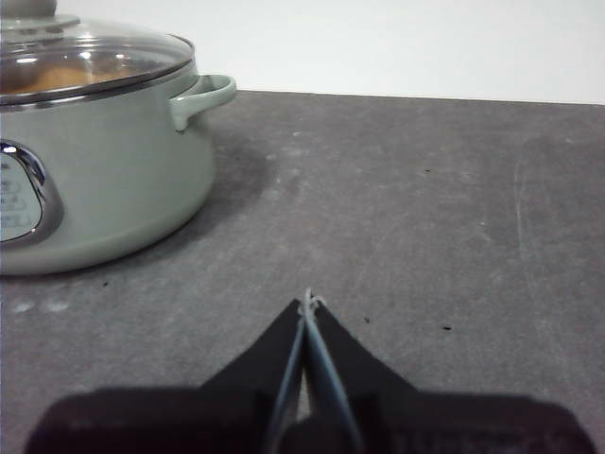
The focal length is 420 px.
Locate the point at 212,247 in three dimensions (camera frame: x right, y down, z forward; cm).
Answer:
(-8.3, 1.8, 36.1)

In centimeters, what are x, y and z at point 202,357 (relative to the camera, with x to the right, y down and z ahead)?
(-6.7, 8.2, 26.6)

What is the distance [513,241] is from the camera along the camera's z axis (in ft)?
1.195

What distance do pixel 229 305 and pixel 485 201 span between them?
0.887ft

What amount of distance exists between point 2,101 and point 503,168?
1.509 ft

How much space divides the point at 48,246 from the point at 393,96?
58.0cm

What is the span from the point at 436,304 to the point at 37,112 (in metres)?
0.282

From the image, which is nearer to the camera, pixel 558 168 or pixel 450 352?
pixel 450 352

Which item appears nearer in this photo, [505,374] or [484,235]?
[505,374]

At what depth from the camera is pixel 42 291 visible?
31.5 centimetres

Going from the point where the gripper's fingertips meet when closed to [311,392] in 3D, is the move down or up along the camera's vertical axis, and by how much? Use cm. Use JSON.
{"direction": "down", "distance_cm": 2.0}

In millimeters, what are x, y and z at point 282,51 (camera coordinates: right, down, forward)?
(-46, -289, 710)

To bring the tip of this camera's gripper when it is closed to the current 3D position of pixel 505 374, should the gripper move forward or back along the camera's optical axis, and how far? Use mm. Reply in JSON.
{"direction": "forward", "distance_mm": 119}

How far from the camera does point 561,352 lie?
0.266 metres

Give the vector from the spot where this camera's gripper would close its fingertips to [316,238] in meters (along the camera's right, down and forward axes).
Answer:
(0.005, -0.014, 0.237)

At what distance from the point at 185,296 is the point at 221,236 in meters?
0.077

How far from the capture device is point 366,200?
0.426 m

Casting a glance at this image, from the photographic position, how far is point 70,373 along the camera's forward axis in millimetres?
255

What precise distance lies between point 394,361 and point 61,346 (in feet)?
0.688

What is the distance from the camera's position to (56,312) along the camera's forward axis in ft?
0.976

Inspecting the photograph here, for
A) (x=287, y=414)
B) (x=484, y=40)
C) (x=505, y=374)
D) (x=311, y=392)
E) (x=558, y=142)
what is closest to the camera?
(x=287, y=414)

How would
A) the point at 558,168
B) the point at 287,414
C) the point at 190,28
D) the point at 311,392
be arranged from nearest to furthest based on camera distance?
the point at 287,414, the point at 311,392, the point at 558,168, the point at 190,28

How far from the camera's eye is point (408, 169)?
0.483 metres

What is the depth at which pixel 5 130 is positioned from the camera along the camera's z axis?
24.9 cm

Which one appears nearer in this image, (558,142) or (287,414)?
(287,414)

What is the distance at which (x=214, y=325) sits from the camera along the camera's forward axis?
0.287 meters

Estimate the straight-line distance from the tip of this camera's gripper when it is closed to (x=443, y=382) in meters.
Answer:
0.153
